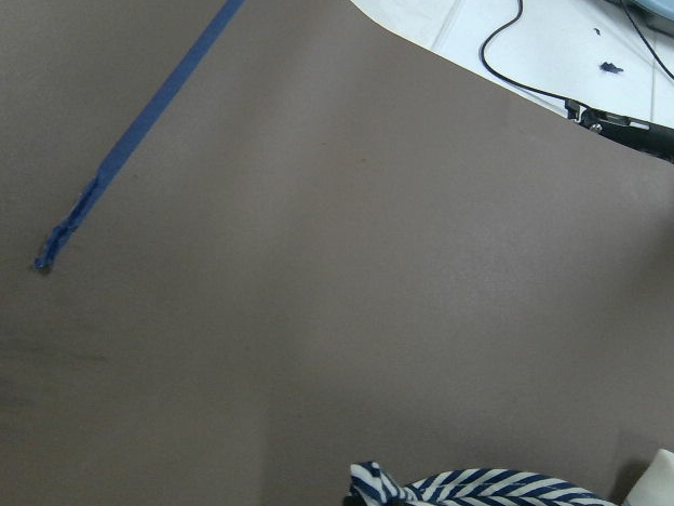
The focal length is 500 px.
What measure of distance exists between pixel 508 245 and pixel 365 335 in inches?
4.44

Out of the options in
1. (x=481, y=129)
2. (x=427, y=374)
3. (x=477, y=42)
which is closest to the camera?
(x=427, y=374)

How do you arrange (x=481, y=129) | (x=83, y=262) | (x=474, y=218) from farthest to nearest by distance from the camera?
(x=481, y=129), (x=474, y=218), (x=83, y=262)

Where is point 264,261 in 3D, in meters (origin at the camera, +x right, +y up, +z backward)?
(-0.038, -0.004, -0.264)

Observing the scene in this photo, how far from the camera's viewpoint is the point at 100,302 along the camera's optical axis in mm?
235

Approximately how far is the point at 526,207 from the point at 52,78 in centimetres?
29.2

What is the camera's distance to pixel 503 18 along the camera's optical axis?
0.582 meters

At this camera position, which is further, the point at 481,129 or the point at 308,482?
the point at 481,129

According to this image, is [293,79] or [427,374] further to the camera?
[293,79]

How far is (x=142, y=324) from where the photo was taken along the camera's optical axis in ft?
0.772

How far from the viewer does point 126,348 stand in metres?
0.229

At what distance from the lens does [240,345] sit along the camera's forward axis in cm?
24.3

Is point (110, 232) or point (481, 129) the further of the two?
point (481, 129)

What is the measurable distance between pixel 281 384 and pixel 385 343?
0.059 metres

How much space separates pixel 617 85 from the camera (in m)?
0.583

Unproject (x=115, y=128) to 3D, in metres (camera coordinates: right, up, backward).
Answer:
(-0.121, 0.068, -0.275)

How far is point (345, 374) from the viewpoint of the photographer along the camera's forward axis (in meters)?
0.250

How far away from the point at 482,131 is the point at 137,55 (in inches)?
8.86

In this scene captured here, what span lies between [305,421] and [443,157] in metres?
0.187

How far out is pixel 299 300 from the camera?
260 mm

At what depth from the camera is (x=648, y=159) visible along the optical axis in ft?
1.226

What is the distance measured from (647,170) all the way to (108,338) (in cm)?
37.5

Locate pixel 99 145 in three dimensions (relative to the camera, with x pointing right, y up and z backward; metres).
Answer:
(-0.126, 0.057, -0.269)
